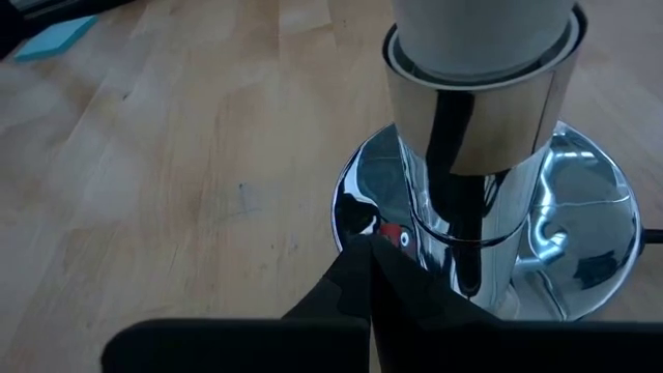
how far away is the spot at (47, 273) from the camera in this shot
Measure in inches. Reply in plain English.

In camera coordinates, the spot at (47, 273) has a depth of 6.9 inches.

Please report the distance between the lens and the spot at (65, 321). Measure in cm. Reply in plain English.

Relative to the camera, the spot at (65, 321) sits at a depth of 15.4 centimetres.

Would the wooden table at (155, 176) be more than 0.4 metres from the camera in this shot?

No.

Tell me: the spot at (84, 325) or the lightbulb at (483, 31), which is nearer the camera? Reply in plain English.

Out of the spot at (84, 325) and the lightbulb at (483, 31), closest to the camera is the lightbulb at (483, 31).

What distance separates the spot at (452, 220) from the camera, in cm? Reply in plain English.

The spot at (452, 220) is at a depth of 8.8 centimetres.

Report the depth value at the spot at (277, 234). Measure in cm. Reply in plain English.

In this image, the depth of the spot at (277, 234) is roughly 15.4 centimetres.

